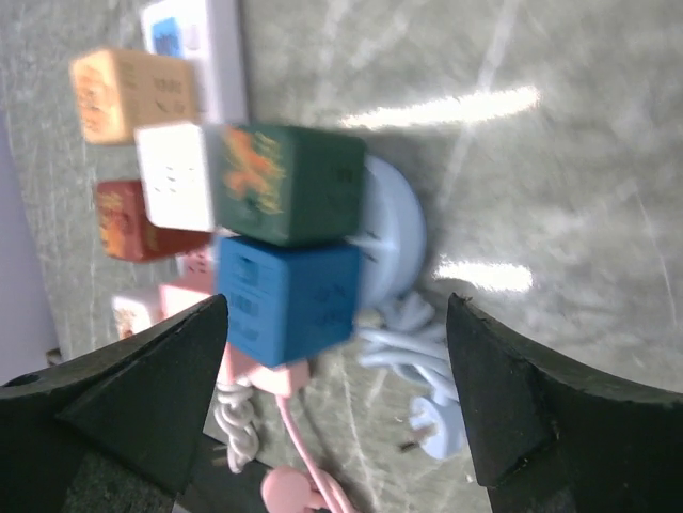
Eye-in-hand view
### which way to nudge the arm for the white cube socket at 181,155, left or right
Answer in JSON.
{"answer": "left"}

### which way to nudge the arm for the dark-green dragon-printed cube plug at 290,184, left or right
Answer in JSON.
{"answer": "left"}

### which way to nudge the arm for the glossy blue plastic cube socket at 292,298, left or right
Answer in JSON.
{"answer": "left"}

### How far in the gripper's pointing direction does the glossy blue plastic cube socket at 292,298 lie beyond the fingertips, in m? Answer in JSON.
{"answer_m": 0.032}

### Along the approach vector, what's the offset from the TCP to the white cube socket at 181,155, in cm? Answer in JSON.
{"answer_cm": 11.1}

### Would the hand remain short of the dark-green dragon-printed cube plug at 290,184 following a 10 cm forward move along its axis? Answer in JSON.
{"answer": false}

